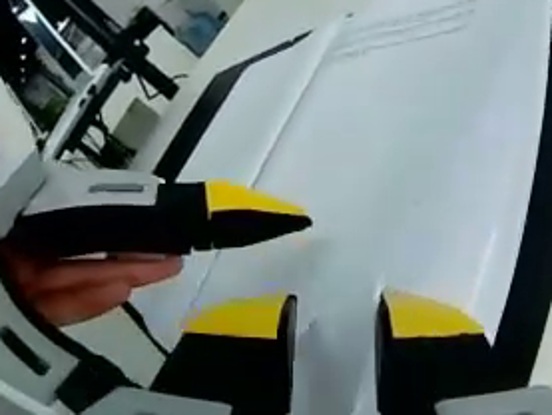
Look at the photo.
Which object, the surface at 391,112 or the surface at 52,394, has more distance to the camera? the surface at 391,112
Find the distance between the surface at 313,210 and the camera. roughly 22 cm
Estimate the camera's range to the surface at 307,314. roughly 18 cm
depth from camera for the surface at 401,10 roughly 27 cm
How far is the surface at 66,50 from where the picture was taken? roughly 55 cm
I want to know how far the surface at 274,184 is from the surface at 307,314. roughly 11 cm
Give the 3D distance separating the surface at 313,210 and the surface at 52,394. roughly 16 cm
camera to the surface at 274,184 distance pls roughly 27 cm
